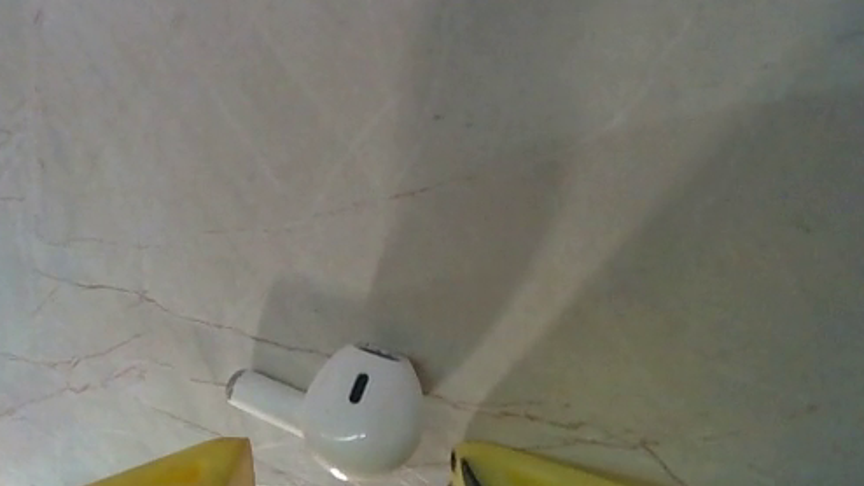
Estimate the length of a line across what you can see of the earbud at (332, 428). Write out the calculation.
Physical span ≈ 1.3 cm
Edge pixels: (319, 372), (344, 476)
Span in pixels = √((344 - 319)² + (476 - 372)²) = 107 px
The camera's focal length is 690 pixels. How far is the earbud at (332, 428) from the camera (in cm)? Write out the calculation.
Distance from the camera = focal length · physical span / span in pixels = 690 · 1.3 / 107 = 8.4 cm
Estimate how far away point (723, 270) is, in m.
0.065
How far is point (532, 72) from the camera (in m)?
0.068
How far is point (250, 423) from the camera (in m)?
0.111
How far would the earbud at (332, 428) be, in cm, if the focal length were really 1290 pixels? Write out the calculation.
Distance from the camera = focal length · physical span / span in pixels = 1290 · 1.3 / 107 = 15.7 cm
